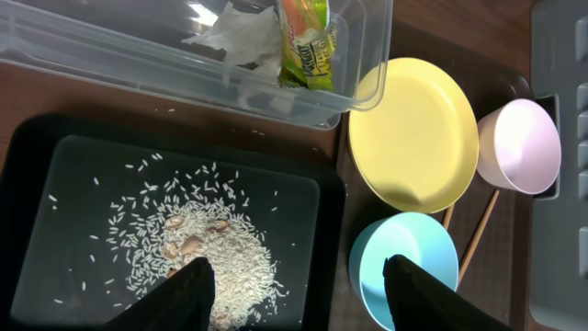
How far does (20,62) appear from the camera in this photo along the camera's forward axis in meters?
0.25

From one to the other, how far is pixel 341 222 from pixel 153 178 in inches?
7.13

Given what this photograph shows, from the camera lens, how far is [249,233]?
0.30 metres

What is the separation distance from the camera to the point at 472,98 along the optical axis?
408 mm

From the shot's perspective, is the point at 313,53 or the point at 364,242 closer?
the point at 313,53

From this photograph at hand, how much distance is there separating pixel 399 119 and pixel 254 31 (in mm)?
196

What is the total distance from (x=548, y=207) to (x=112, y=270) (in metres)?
0.52

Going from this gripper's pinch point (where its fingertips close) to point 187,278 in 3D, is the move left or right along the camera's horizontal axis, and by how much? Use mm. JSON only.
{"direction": "left", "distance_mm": 27}

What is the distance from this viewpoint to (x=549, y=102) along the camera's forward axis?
1.376 ft

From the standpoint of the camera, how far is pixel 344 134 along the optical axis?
0.34m

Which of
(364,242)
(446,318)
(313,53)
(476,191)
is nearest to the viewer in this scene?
(446,318)

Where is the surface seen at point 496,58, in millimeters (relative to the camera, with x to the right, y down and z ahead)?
(292, -157, 431)

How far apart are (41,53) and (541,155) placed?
1.839 feet

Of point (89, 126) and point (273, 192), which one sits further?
point (273, 192)

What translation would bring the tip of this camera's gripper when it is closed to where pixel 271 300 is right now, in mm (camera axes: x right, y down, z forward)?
(-24, 100, 202)

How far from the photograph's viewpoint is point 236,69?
0.20 meters

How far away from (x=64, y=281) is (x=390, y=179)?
0.33 m

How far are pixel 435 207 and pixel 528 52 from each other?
31.6 centimetres

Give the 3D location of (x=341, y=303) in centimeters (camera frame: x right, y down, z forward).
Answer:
(4.8, 14.6, 31.6)

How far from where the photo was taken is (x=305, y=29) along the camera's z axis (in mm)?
257

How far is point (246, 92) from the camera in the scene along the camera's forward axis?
0.28 metres

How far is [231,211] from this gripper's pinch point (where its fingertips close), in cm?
20.7

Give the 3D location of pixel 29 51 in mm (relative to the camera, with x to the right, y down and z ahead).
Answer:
(-223, -97, 248)

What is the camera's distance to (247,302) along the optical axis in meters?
0.29

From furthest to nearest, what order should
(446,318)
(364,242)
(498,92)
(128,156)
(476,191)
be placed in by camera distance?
(498,92)
(476,191)
(364,242)
(128,156)
(446,318)

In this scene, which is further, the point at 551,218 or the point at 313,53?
the point at 551,218

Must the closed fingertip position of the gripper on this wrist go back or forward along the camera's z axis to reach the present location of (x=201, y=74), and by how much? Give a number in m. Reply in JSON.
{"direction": "forward", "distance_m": 0.134}
